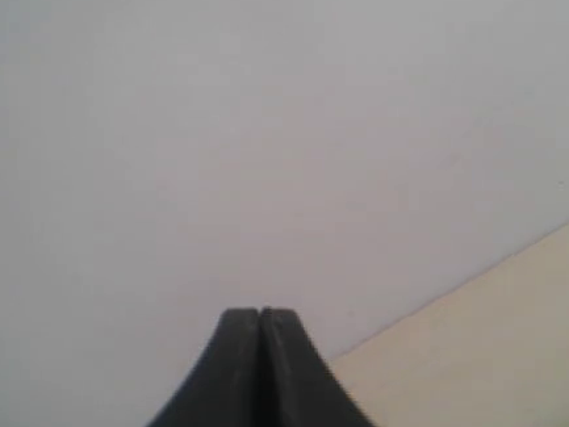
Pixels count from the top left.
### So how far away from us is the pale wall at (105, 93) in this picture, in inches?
24.6 in

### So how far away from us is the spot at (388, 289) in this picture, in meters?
0.710 m

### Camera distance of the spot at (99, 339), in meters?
0.701 m

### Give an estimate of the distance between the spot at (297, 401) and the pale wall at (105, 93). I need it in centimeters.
58.6 cm

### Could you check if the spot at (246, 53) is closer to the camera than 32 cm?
No

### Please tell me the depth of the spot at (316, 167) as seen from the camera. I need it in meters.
0.665 m

